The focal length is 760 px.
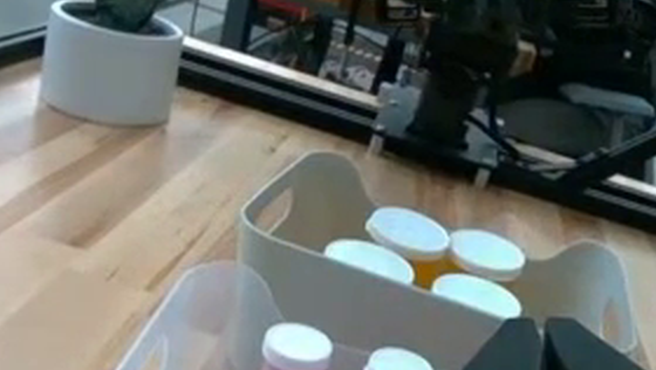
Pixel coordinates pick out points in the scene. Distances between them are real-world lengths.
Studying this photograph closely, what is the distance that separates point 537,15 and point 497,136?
0.179 meters

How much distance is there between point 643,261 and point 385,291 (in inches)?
16.20

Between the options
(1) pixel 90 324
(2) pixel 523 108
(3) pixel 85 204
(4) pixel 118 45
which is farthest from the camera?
(2) pixel 523 108

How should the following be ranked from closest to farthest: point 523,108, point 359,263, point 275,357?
point 275,357 < point 359,263 < point 523,108

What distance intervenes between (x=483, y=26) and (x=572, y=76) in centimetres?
13.3

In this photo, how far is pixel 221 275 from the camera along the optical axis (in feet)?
1.115

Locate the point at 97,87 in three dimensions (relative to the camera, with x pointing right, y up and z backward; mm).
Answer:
(-171, 73, -629)

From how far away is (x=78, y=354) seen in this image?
0.373 metres

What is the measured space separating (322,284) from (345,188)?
129mm

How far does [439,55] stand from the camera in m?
0.727

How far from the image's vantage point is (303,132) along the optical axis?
0.741m

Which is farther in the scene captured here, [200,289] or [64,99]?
[64,99]

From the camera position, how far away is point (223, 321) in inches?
14.58

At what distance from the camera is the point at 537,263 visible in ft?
1.505

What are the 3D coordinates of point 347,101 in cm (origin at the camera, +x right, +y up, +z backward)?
(2.4, 8.7, -81.2)

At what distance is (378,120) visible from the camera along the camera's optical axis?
2.480 feet

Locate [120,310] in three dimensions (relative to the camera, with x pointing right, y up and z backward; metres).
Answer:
(-0.103, -0.065, -0.413)

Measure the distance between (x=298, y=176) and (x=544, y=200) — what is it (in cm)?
36.4

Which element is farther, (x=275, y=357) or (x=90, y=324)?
(x=90, y=324)

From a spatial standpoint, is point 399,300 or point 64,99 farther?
point 64,99

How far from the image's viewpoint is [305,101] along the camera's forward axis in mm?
775

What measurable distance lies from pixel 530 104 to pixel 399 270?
1.355 ft

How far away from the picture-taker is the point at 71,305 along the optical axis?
407 mm
